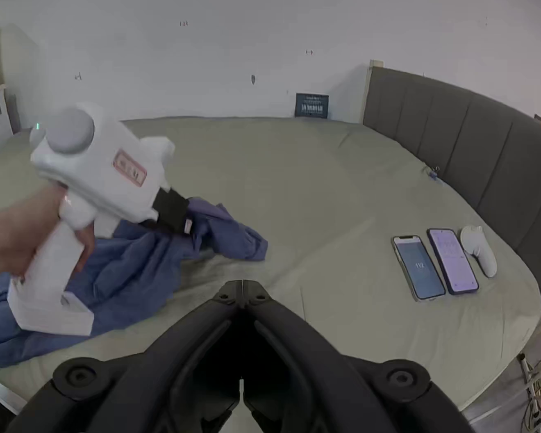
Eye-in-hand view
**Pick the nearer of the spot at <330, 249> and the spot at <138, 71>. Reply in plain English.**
The spot at <330, 249>, by the look of it.

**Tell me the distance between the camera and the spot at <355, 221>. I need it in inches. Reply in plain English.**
About 18.1 inches.

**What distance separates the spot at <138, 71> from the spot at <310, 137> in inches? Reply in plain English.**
About 35.1 inches apart.

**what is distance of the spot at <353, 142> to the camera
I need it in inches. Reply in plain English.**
About 31.3 inches.

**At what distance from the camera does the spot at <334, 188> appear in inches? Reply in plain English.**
Somewhere near 21.6 inches.

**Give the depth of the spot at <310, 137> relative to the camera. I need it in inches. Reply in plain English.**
It's about 32.3 inches away.

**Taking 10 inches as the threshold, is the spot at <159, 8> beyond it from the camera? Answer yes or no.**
yes

